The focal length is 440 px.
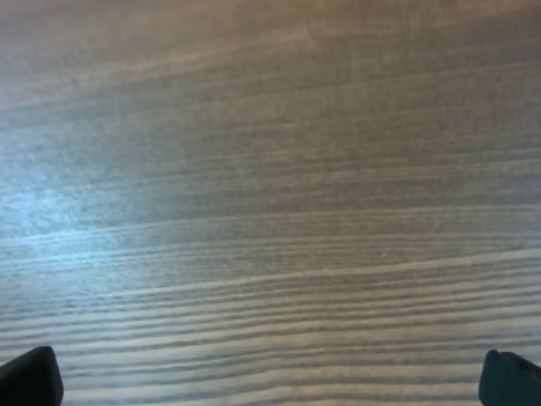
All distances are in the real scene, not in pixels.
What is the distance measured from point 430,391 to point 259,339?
85 millimetres

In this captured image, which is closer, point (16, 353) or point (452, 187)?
point (452, 187)

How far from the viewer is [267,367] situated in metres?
0.22

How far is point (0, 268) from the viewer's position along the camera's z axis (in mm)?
252

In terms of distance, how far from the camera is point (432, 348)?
20.4cm

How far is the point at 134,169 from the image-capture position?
24.5 centimetres

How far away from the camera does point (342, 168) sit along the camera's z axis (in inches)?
8.80

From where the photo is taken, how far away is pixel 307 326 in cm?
21.6

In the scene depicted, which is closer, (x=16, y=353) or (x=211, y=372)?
(x=211, y=372)

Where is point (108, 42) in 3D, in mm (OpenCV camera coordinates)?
(-94, -94, 259)

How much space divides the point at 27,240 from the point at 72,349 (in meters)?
0.07

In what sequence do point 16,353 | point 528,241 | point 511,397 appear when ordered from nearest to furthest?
point 511,397 < point 528,241 < point 16,353

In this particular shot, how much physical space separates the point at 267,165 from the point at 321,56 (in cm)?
6.5

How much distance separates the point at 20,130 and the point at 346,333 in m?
0.22

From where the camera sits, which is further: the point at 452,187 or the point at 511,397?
the point at 452,187

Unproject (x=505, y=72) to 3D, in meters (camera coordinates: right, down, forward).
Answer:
(0.117, -0.065, 0.215)

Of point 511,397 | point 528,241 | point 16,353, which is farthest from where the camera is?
point 16,353

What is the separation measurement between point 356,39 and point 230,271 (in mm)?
138

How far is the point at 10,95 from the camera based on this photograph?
0.27 meters

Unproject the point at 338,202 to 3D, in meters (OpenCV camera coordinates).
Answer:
(0.035, 0.000, 0.222)

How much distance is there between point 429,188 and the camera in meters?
0.21

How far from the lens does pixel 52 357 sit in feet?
0.30

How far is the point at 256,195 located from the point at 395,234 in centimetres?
7.3
